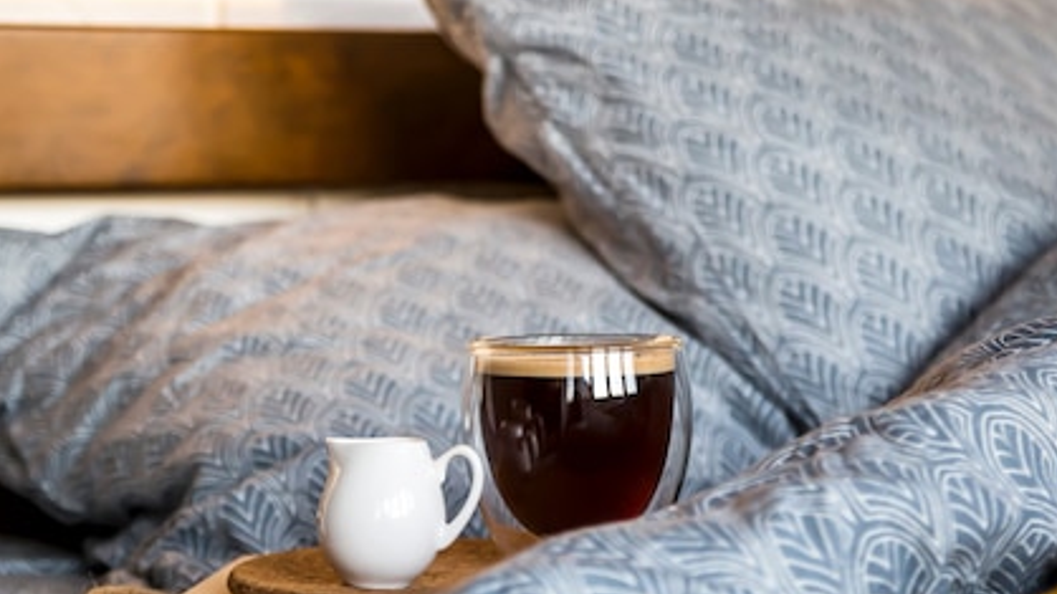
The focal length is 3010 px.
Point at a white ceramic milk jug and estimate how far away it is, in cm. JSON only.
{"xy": [388, 509], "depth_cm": 129.9}
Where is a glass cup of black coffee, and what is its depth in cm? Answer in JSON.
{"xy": [577, 430], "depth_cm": 135.9}
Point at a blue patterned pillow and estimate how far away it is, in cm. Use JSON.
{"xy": [261, 362], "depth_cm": 164.7}
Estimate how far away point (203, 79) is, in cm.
202.9
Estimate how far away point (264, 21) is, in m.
2.105
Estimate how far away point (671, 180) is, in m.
1.708
